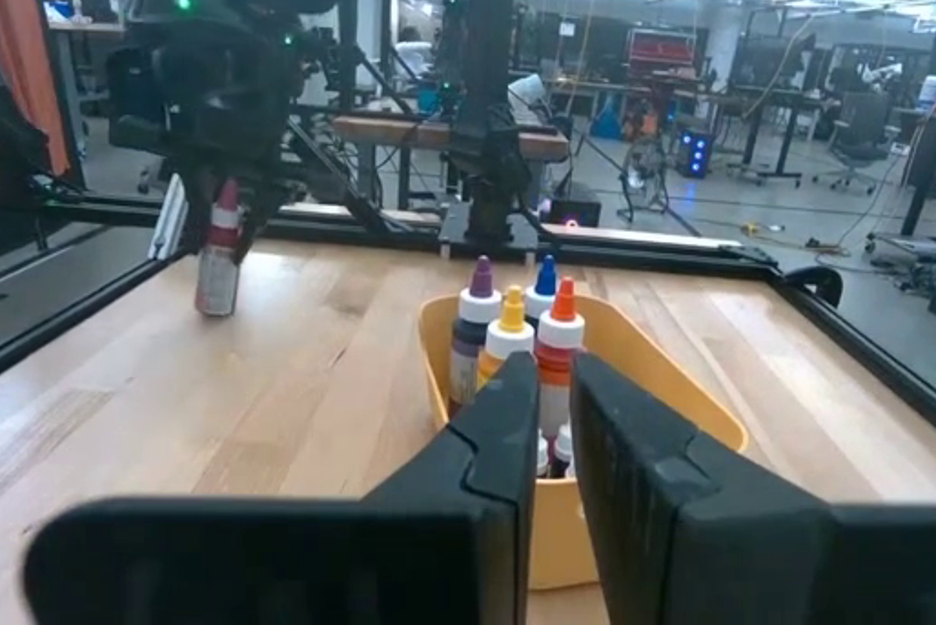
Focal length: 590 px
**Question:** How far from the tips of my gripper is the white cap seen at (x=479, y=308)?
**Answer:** 253mm

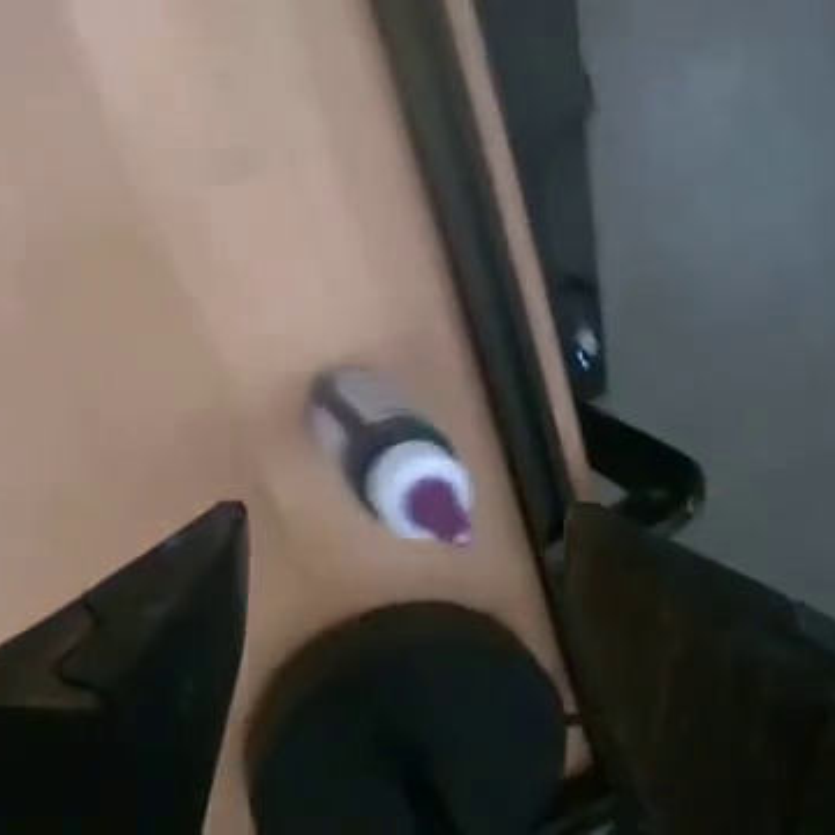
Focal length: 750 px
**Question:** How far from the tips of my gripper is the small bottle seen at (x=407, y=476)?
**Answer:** 110mm

